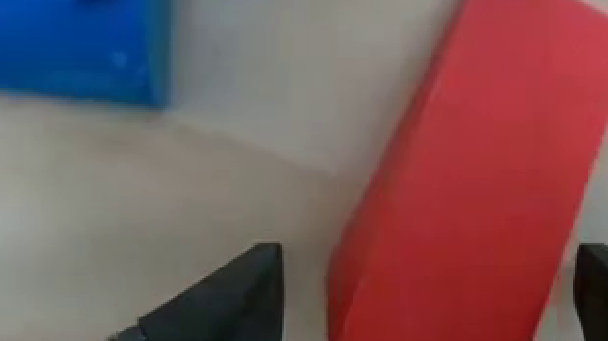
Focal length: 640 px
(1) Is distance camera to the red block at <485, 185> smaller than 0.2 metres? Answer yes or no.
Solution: Yes
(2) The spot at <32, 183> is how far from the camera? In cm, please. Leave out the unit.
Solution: 11.2
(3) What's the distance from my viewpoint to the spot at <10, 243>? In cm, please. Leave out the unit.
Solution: 11.6
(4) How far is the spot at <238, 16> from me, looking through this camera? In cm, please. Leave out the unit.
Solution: 10.0
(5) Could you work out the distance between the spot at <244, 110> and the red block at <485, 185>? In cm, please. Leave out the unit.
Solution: 4.1
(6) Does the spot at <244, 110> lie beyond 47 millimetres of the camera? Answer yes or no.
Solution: Yes
